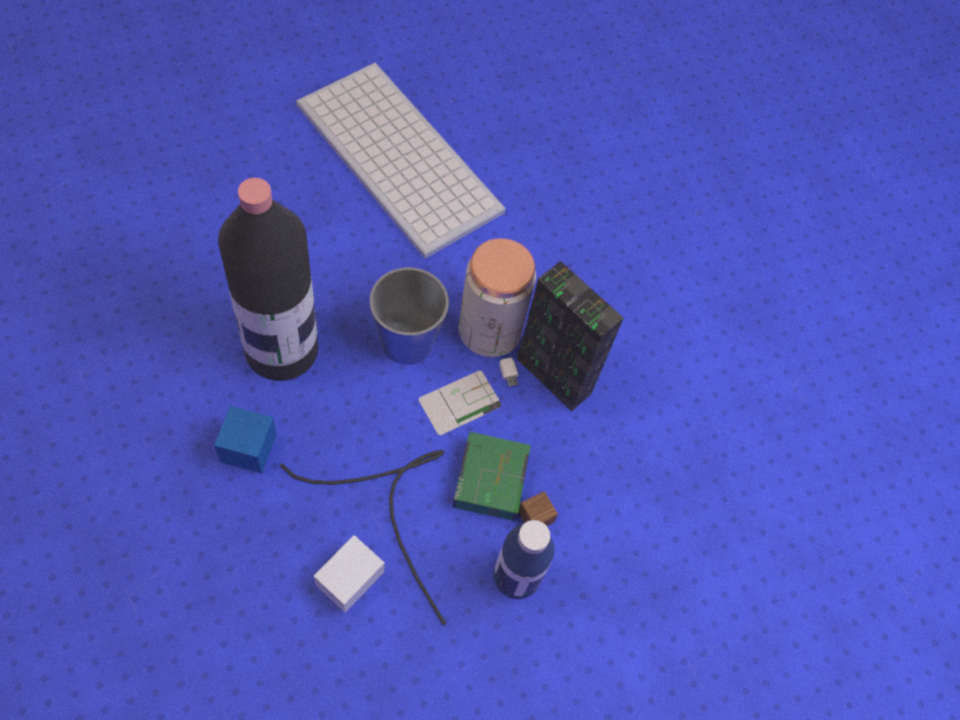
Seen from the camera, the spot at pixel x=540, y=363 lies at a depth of 47.7 inches.
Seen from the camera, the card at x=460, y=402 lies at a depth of 48.1 inches.
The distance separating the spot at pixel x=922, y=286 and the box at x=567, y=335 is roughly 21.8 inches.
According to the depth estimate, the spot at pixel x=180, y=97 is 55.1 inches from the camera.
